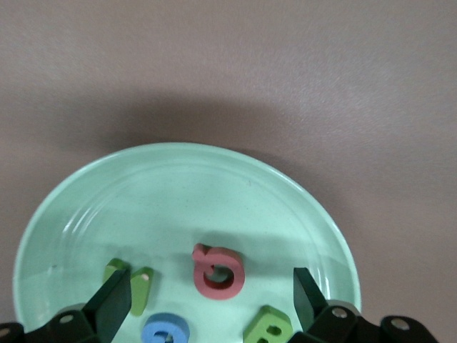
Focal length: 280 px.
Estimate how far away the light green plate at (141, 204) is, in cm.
15.2
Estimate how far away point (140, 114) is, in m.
0.160
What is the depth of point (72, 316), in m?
0.104
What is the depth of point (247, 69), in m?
0.152
